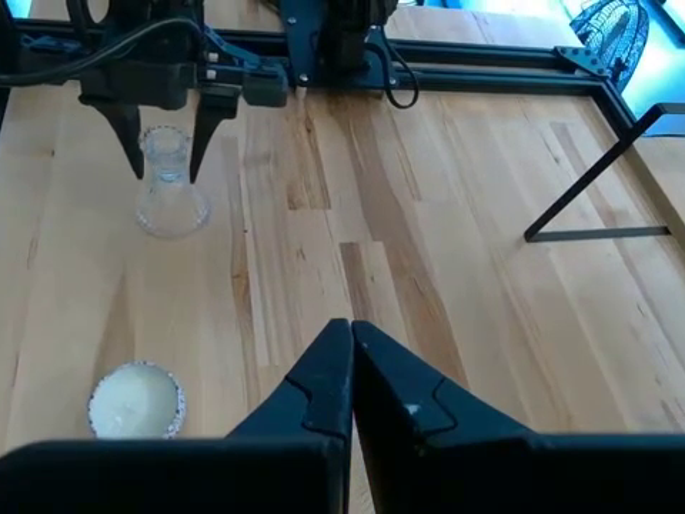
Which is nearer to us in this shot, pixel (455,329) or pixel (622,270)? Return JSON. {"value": "pixel (455,329)"}
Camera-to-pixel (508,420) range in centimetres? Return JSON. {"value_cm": 6.4}
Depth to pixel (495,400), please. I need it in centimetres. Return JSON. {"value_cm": 39.7}
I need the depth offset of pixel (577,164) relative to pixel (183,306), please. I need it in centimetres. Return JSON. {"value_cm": 20.1}
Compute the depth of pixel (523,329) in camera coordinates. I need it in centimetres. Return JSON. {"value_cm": 44.0}
